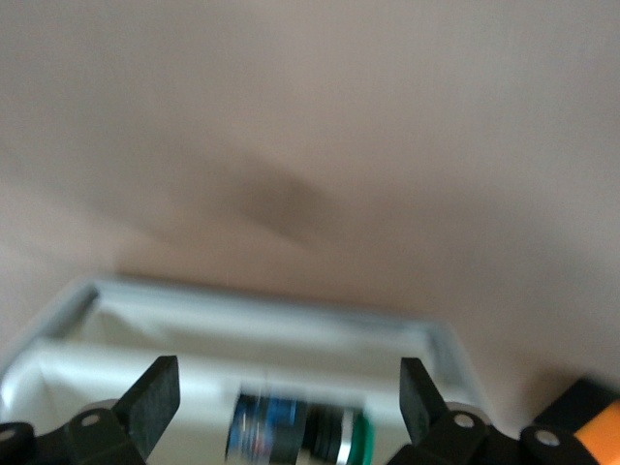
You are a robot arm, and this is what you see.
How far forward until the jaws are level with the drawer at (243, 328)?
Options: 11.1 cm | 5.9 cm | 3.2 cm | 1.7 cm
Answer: 11.1 cm
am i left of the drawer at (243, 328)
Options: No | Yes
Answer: No
